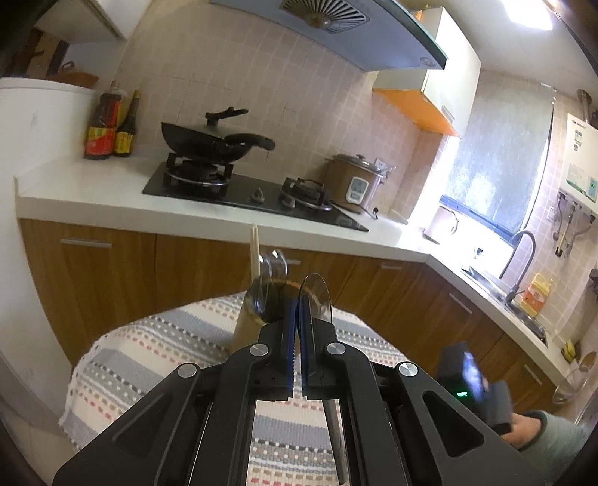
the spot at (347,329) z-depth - 0.454 meters.
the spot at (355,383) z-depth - 0.063 meters.
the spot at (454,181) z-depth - 1.321 meters.
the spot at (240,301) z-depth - 0.413 meters.
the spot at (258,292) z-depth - 0.247 meters.
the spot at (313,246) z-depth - 0.616 meters.
